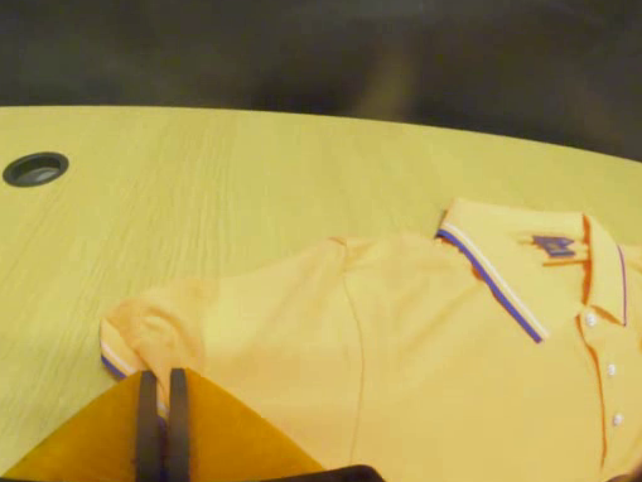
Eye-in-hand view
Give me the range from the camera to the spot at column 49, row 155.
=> Looking through the camera, the spot at column 49, row 155 is about 26.7 cm away.
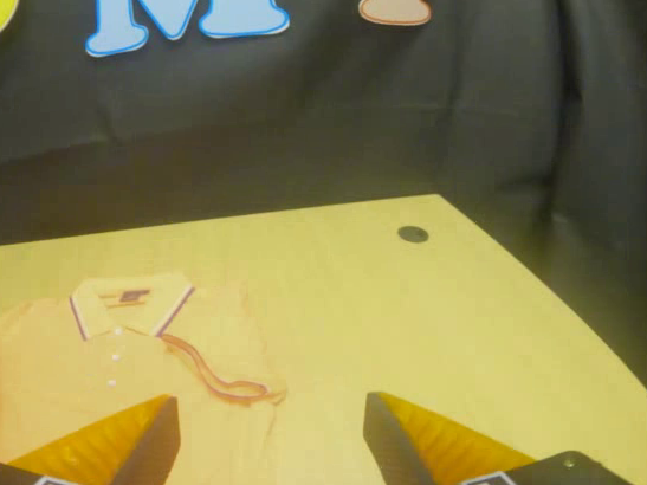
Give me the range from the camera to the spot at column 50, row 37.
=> Looking through the camera, the spot at column 50, row 37 is about 40.6 cm away.
